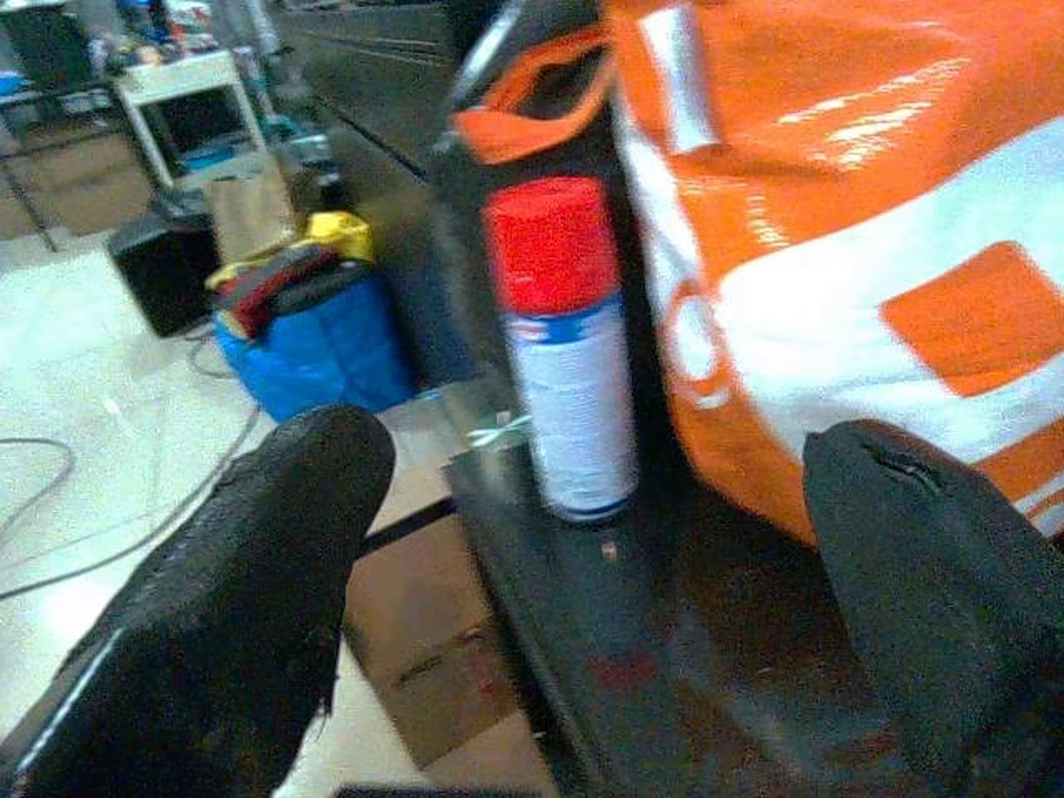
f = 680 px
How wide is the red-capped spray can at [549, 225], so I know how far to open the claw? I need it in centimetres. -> 6.3
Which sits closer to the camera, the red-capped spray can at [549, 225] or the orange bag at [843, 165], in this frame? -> orange bag
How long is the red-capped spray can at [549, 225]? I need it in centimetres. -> 20.3
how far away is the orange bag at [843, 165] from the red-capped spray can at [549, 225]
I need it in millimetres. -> 133
